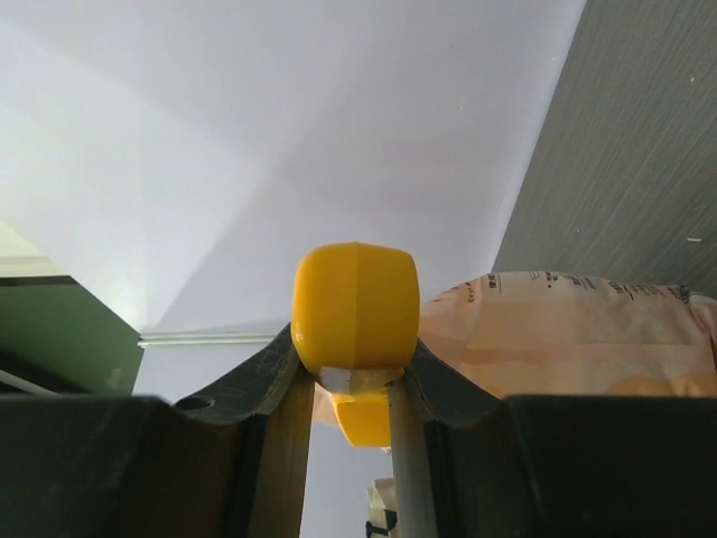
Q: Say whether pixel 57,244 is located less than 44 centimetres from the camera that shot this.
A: nope
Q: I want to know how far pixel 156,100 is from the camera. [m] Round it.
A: Around 0.58 metres.
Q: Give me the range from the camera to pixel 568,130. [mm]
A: It's about 486 millimetres away.
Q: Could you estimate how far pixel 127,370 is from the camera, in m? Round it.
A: Roughly 3.06 metres from the viewpoint.
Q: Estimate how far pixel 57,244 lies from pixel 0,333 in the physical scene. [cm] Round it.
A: I get 258 centimetres.
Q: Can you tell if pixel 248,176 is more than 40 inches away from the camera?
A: nope
